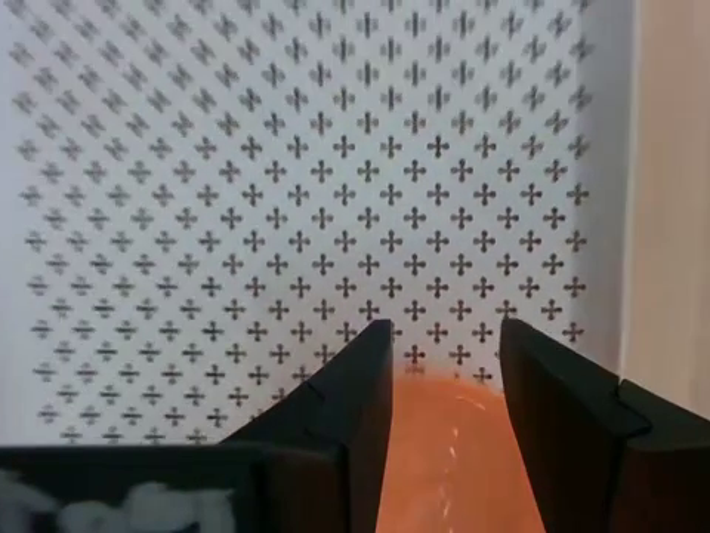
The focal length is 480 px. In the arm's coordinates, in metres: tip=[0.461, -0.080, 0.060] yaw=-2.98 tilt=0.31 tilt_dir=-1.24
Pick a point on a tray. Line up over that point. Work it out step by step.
Tray: at (311, 176)
Going straight down, the gripper lands at: (450, 309)
Error right in the picture ≈ -0.048 m
Error up in the picture ≈ 0.045 m
Picture right, in the arm's axes = (cos(yaw), sin(yaw)) = (cos(-2.98), sin(-2.98)) = (-0.987, -0.161)
Picture up, in the arm's axes = (-sin(yaw), cos(yaw)) = (0.161, -0.987)
Move = error right · picture right + error up · picture up = -0.048 · (-0.987, -0.161) + 0.045 · (0.161, -0.987) = (0.055, -0.037) m
Goal = tip + move = (0.461, -0.080) + (0.055, -0.037) = (0.516, -0.117) m
Distance to move = √(0.055² + (-0.037)²) = 0.066 m
Lined up to begin with (within 0.02 m)? 0.066 ≥ 0.02, so no
